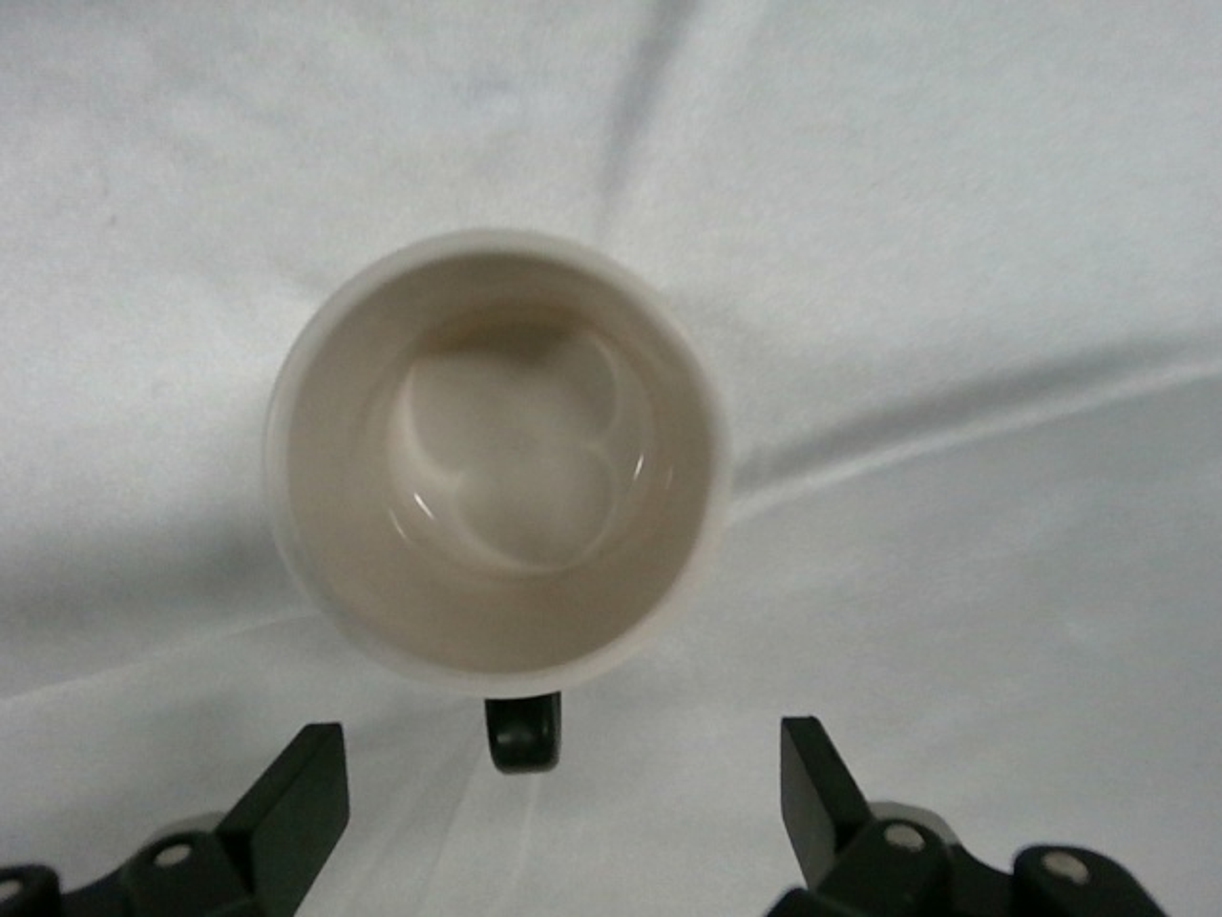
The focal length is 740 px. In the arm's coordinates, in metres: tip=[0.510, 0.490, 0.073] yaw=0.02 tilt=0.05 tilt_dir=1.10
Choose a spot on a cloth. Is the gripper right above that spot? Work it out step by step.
Cloth: pixel (927, 224)
Going straight down, the gripper lands at: (567, 728)
Offset right in the picture ≈ 0.116 m
Offset up in the picture ≈ 0.129 m
Picture right, in the arm's axes = (cos(yaw), sin(yaw)) = (cos(0.02), sin(0.02)) = (1.000, 0.020)
Picture up, in the arm's axes = (-sin(yaw), cos(yaw)) = (-0.020, 1.000)
Move = offset right × picture right + offset up × picture up = 0.116 × (1.000, 0.020) + 0.129 × (-0.020, 1.000) = (0.113, 0.131) m
Goal = tip + move = (0.510, 0.490) + (0.113, 0.131) = (0.623, 0.621) m
Length of the move = √(0.113² + 0.131²) = 0.173 m
Lined up (within 0.02 m)? 0.173 ≥ 0.02, so no
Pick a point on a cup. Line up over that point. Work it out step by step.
Cup: pixel (493, 449)
Going straight down, the gripper lands at: (567, 728)
Offset right in the picture ≈ -0.024 m
Offset up in the picture ≈ 0.058 m
Picture right, in the arm's axes = (cos(yaw), sin(yaw)) = (cos(0.02), sin(0.02)) = (1.000, 0.020)
Picture up, in the arm's axes = (-sin(yaw), cos(yaw)) = (-0.020, 1.000)
Move = offset right × picture right + offset up × picture up = -0.024 × (1.000, 0.020) + 0.058 × (-0.020, 1.000) = (-0.025, 0.058) m
Goal = tip + move = (0.510, 0.490) + (-0.025, 0.058) = (0.485, 0.548) m
Length of the move = √((-0.025)² + 0.058²) = 0.063 m
Lined up to begin with (within 0.02 m)? 0.063 ≥ 0.02, so no
